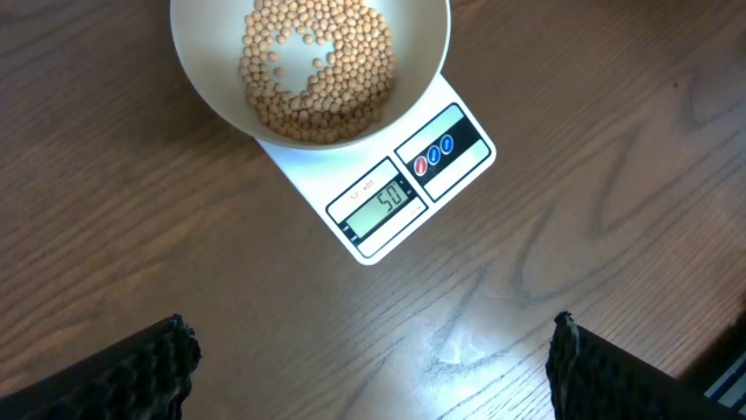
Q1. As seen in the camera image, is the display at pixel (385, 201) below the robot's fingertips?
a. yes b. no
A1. b.

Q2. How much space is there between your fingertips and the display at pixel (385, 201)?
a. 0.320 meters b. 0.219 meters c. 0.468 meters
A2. b.

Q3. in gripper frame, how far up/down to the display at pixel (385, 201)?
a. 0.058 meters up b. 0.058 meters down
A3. b.

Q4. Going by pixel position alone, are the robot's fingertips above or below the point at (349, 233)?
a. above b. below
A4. b.

